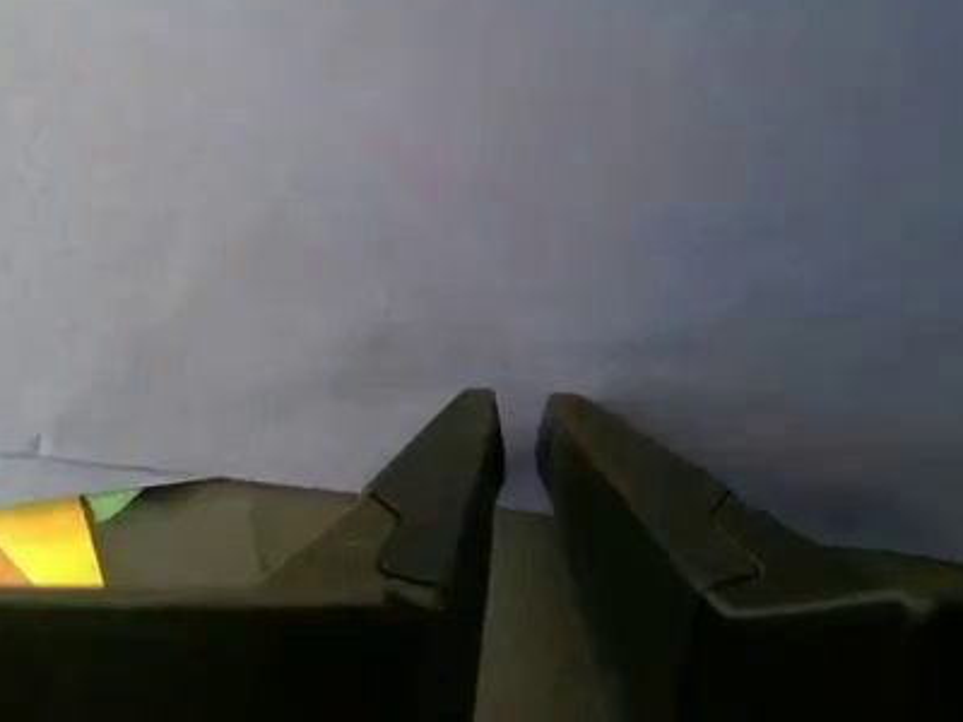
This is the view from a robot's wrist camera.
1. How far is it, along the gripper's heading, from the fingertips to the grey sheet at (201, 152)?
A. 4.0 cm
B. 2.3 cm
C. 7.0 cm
A
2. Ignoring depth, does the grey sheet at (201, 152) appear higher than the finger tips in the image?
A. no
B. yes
B
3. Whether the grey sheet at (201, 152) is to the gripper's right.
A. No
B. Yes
A
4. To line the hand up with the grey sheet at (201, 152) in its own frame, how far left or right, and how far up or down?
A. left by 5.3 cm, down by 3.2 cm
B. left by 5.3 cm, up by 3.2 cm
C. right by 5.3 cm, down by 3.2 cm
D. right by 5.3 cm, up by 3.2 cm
B
